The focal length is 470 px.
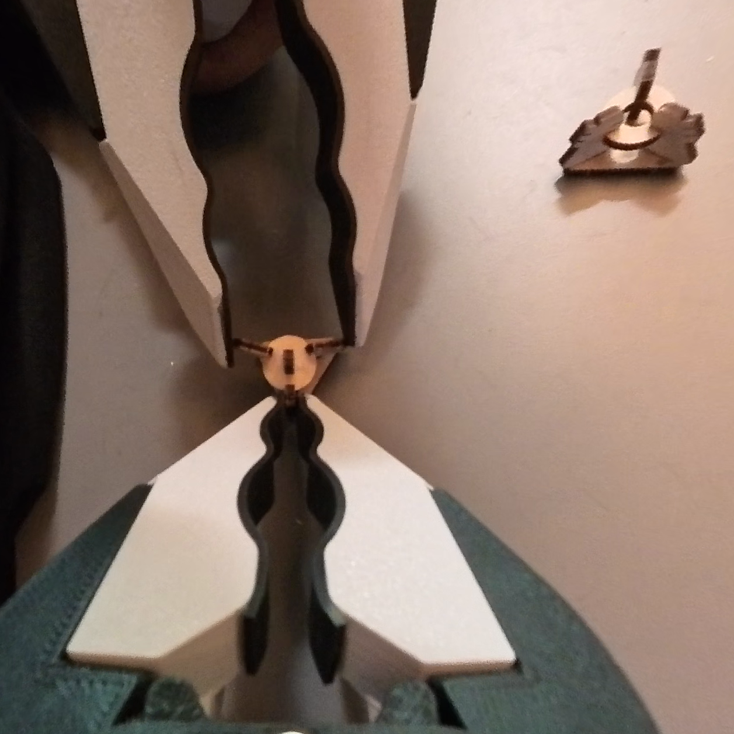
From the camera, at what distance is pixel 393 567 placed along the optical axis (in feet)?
0.245

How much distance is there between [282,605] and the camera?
5.63 inches

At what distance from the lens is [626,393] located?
14.3 centimetres

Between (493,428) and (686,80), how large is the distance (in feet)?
0.371

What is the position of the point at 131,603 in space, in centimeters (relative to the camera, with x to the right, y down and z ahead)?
(-3.5, 3.6, 6.1)

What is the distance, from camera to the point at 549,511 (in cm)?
13.8

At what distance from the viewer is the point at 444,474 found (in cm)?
14.6

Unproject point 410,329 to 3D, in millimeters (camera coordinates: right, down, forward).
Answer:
(13, -10, 162)

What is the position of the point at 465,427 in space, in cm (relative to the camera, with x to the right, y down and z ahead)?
(2.9, 2.0, 14.9)

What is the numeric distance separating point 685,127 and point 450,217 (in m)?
0.060

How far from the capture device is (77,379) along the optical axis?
0.615 ft

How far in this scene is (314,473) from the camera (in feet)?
0.335

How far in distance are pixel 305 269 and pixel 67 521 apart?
5.46 inches

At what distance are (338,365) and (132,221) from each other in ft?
0.388

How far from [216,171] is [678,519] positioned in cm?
19.7

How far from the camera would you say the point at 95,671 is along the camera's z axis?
0.052 m

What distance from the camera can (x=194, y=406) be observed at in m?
0.171
